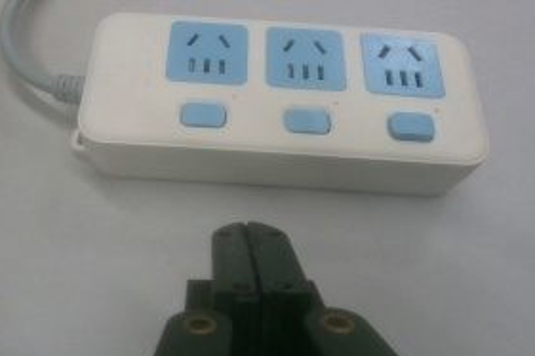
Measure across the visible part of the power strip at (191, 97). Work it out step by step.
True span ≈ 19.5 cm
Opposite edges: (31, 85), (483, 120)
Span in the image = √((483 - 31)² + (120 - 85)²) = 453 px
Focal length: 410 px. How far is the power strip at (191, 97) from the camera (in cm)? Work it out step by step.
Distance = focal length · true span / span in the image = 410 · 19.5 / 453 = 17.6 cm
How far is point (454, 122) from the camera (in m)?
0.168
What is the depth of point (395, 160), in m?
0.162
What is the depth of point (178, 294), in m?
0.169
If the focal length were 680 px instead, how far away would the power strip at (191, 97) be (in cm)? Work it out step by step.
Distance = focal length · true span / span in the image = 680 · 19.5 / 453 = 29.3 cm
